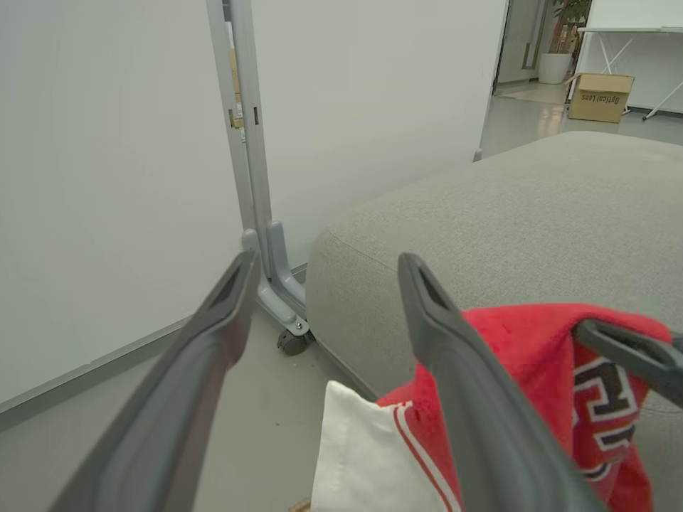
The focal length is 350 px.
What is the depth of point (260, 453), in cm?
59.2
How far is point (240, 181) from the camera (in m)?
0.74
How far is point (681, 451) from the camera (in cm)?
28.5
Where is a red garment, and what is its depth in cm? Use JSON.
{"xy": [585, 395], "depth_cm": 13.8}
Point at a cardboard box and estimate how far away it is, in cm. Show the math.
Pixel: (600, 89)
Edges: (573, 94), (626, 99)
Apparent size = sqrt((626 - 573)^2 + (99 - 94)^2) = 53 px
Real size ≈ 38.8 cm
Depth = focal length * real size / apparent size = 350 * 38.8 / 53 = 256.2 cm
